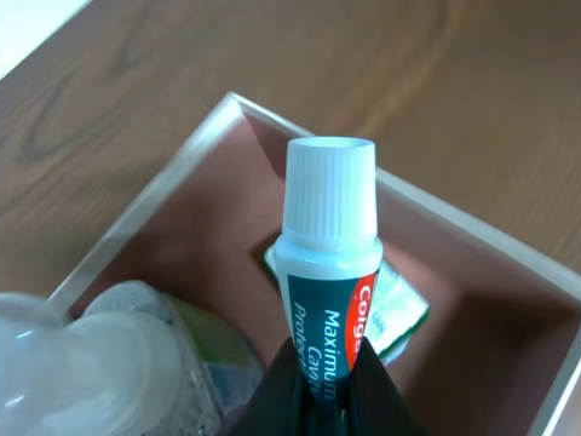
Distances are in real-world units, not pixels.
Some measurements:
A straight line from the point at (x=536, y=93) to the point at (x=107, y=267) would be 29.8 centimetres long.
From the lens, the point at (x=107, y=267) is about 19.9 centimetres away.
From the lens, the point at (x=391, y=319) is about 19.7 centimetres away.
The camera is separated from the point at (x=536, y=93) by 26.9 centimetres.
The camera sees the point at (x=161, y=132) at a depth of 33.3 centimetres.
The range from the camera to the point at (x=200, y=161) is 21.0 centimetres.
